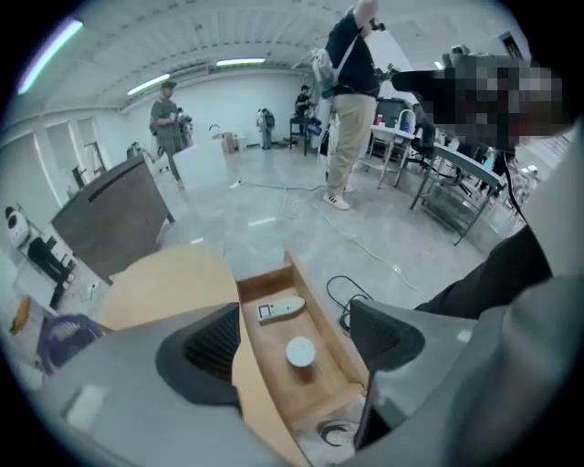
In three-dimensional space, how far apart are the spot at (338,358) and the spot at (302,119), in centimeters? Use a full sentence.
Taking depth into account, the spot at (338,358) and the spot at (302,119) are 380.5 cm apart.
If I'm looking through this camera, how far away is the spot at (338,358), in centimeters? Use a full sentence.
In this image, the depth of the spot at (338,358) is roughly 22.6 cm.
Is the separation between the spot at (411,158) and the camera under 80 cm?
no
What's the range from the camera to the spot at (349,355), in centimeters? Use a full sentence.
The spot at (349,355) appears at a camera distance of 19.9 cm.
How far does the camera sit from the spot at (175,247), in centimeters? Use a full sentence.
From the lens, the spot at (175,247) is about 33.2 cm away.
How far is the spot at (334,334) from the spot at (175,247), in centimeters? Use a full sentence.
The distance separating the spot at (334,334) and the spot at (175,247) is roughly 47.0 cm.
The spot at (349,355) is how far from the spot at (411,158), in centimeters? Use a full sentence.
The distance of the spot at (411,158) from the spot at (349,355) is about 288.2 cm.
